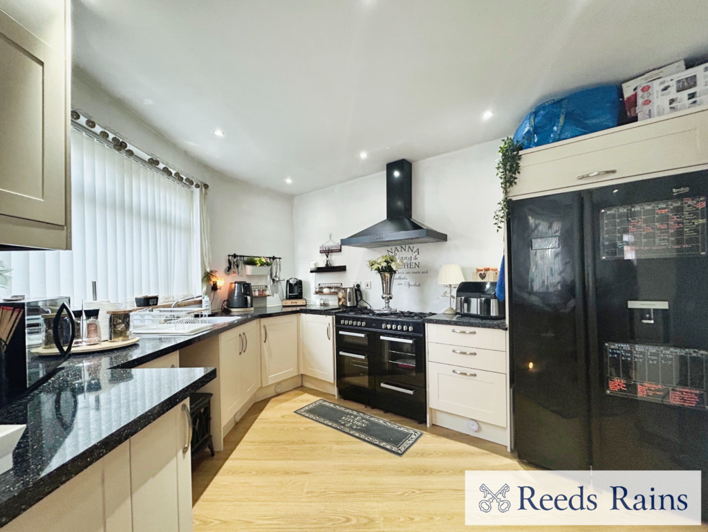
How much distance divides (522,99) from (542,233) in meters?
0.98

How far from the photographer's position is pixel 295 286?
3793 mm

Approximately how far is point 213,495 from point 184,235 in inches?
86.7

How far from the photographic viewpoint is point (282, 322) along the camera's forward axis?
9.93 feet

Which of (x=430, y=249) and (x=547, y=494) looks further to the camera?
(x=430, y=249)

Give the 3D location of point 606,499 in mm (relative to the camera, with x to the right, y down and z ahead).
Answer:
(1425, 1314, 1593)

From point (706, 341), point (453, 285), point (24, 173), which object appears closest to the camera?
point (24, 173)

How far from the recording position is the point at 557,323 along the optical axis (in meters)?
1.77

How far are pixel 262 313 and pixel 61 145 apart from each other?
221 cm

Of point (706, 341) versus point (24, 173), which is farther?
point (706, 341)

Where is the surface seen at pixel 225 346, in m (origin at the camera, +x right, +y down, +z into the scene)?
(-0.98, 0.61, 2.14)

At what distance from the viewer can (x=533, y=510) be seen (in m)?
1.55

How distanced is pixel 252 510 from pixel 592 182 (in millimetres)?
2705

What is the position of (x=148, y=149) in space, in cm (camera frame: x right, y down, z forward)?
(-167, -94, 230)

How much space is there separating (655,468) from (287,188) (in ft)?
13.4

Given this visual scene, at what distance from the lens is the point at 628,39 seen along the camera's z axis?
1.49m

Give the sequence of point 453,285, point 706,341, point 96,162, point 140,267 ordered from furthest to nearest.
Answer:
point 453,285, point 140,267, point 96,162, point 706,341

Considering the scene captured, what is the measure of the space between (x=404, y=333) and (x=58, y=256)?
2.40 m

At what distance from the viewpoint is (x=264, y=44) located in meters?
1.51

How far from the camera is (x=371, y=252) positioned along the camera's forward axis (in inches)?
135

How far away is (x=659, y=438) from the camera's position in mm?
1505

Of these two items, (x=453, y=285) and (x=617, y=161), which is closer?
(x=617, y=161)

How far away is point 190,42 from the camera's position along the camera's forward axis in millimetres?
1484
